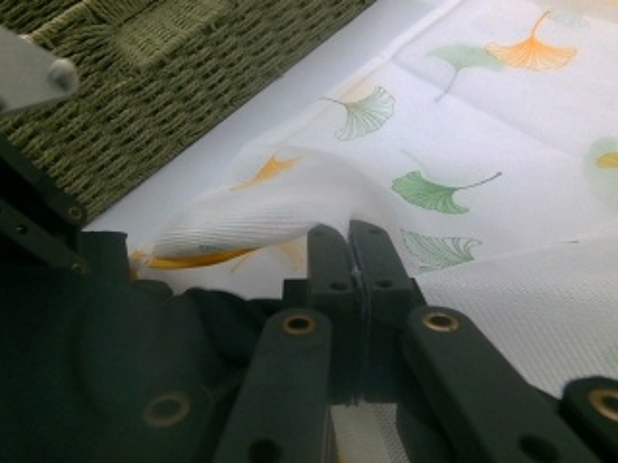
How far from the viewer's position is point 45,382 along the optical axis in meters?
0.115

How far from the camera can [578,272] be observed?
19.9 centimetres

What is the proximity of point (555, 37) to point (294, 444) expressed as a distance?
12.56 inches

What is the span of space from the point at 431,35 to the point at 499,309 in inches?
8.50

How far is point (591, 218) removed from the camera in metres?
0.210

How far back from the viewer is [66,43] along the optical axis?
25.9 cm

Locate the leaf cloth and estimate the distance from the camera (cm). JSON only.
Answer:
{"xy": [526, 193], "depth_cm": 22.6}

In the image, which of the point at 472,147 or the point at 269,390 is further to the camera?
the point at 472,147

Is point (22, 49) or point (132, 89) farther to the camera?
point (132, 89)

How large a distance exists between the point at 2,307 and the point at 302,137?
21.9 cm

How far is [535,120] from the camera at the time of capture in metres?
0.248

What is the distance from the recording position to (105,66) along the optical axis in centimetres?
27.9

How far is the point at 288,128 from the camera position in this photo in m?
0.311

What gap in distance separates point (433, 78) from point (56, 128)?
259 mm

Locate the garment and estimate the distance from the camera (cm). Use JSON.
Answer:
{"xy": [43, 355], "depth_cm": 12.2}

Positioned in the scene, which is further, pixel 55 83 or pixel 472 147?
pixel 472 147

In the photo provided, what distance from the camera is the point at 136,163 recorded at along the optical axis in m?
0.319

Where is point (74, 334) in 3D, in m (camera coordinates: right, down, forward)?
(-0.067, 0.030, 0.119)

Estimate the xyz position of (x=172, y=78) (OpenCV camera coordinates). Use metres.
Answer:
(-0.101, -0.113, 0.308)
